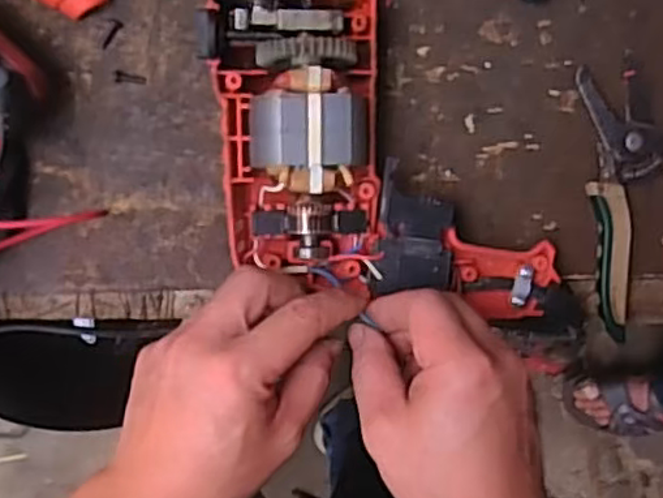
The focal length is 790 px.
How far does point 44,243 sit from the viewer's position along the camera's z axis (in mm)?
444

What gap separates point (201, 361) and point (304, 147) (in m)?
0.118

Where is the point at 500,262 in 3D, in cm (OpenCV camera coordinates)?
(9.6, 0.9, 44.9)

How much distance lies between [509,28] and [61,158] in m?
0.264

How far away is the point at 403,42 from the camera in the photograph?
0.459 m

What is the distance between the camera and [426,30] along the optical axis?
18.14 inches

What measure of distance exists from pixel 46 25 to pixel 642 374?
1.079 metres

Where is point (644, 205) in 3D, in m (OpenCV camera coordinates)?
(0.183, -0.025, 0.469)

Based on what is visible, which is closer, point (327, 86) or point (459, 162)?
point (327, 86)

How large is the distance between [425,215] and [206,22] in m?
0.148

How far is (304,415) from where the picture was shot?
1.232 feet

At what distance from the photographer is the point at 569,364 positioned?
1.345 metres

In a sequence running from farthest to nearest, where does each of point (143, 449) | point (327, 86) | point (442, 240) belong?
point (442, 240) > point (327, 86) > point (143, 449)

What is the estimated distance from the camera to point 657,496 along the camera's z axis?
1.317m

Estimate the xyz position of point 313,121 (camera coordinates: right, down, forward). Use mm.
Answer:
(-9, -62, 395)

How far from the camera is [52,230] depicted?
0.440 meters

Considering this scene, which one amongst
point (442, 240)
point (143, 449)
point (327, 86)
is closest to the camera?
point (143, 449)

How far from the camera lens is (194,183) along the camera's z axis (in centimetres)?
45.0

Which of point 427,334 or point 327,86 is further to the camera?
point 327,86

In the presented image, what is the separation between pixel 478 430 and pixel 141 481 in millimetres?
150

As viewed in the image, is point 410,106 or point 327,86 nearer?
point 327,86

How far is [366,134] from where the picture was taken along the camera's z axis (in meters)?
0.424

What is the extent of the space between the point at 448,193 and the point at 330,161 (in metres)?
0.094
